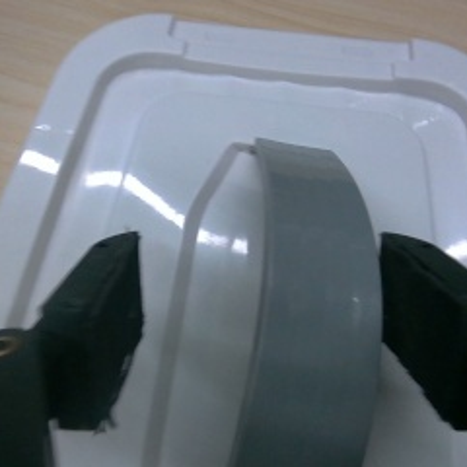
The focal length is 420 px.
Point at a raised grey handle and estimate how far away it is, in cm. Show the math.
Pixel: (308, 292)
Edge pixels: (260, 303), (379, 311)
Size in the image = sqrt((379 - 260)**2 + (311 - 303)**2) = 119 px
Actual size ~ 2.2 cm
Depth = focal length * actual size / size in the image = 420 * 2.2 / 119 = 7.8 cm
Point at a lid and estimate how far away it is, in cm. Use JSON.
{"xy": [104, 125], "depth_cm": 15.8}
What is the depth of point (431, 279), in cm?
7.6
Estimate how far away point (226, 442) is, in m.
0.115
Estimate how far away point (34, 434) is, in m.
0.047
